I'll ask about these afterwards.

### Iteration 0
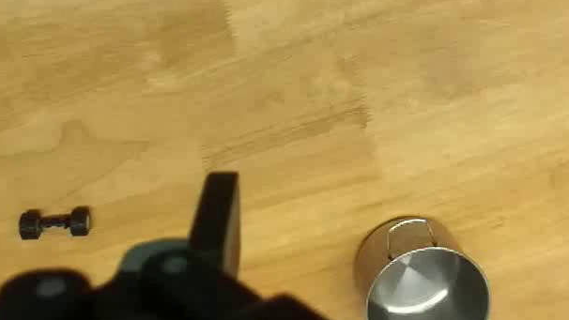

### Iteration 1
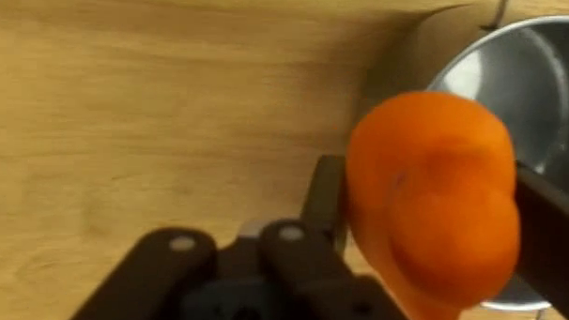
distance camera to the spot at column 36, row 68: 0.252 metres
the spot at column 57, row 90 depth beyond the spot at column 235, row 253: 0.133 metres
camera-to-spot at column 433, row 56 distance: 0.215 metres
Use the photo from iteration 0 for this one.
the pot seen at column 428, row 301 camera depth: 0.576 metres
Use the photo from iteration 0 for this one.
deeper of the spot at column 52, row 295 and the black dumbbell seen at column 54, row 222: The black dumbbell seen at column 54, row 222
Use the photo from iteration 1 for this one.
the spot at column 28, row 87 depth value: 0.254 metres
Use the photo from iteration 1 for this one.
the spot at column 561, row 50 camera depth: 0.261 metres
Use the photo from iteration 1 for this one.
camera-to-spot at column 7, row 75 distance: 0.252 metres
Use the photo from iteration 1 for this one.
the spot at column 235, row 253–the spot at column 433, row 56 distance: 0.118 metres
